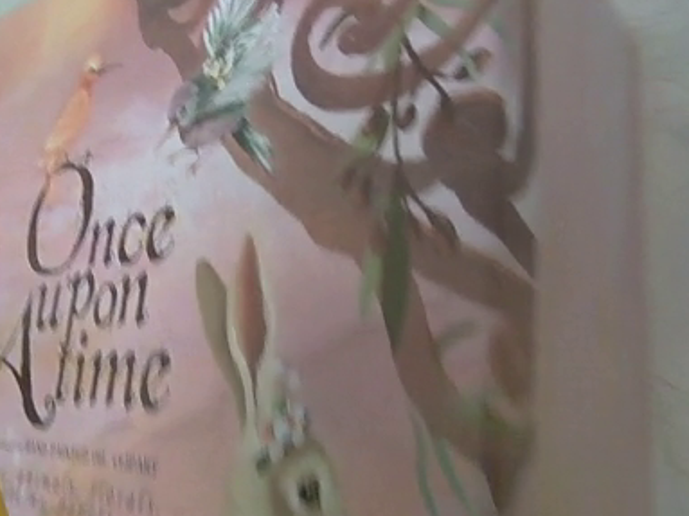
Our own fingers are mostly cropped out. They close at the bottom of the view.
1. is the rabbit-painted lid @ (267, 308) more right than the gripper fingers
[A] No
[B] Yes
A
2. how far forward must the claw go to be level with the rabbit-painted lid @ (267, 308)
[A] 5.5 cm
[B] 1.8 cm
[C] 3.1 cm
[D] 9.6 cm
C
